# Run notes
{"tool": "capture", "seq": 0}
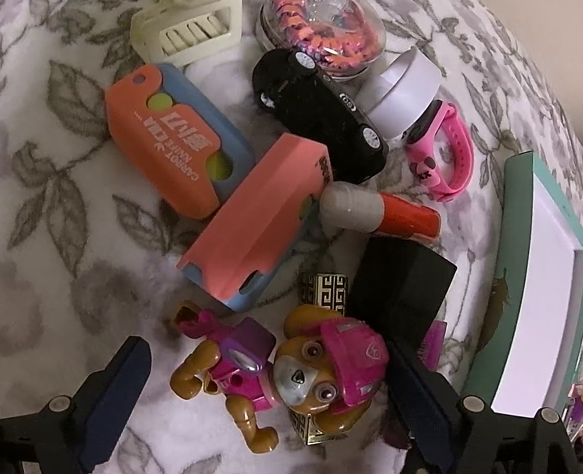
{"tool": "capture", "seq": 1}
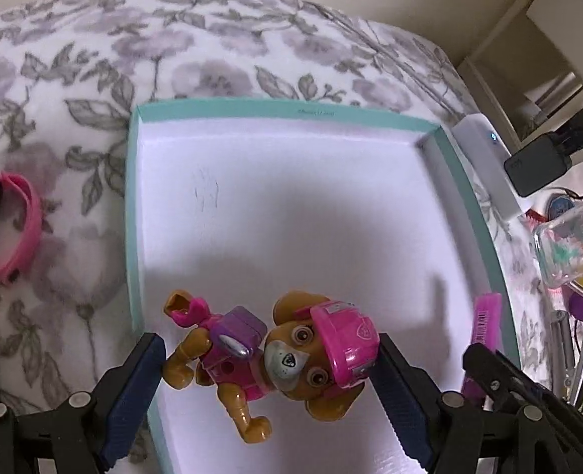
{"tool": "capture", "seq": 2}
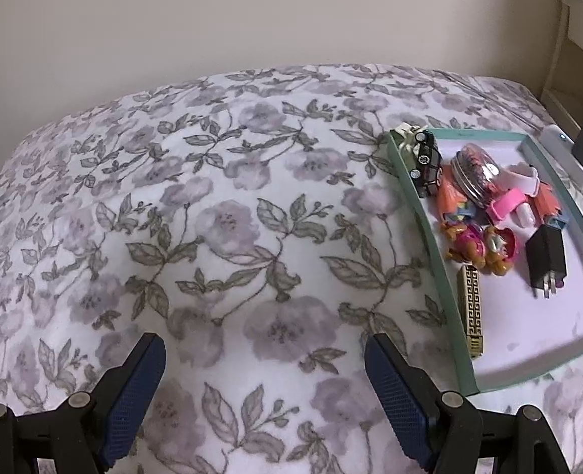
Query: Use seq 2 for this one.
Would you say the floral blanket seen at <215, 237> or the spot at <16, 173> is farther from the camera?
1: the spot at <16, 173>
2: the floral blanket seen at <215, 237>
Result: 1
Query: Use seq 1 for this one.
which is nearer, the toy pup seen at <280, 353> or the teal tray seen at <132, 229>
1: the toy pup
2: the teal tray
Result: 1
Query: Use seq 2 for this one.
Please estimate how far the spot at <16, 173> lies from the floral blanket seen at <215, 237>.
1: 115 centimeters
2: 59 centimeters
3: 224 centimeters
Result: 2
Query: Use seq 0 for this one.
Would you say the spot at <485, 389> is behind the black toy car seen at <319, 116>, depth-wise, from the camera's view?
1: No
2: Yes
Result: 2
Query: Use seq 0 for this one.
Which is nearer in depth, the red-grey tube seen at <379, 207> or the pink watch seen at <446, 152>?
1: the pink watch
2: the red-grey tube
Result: 2
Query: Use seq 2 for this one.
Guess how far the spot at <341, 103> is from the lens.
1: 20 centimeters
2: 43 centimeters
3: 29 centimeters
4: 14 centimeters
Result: 2
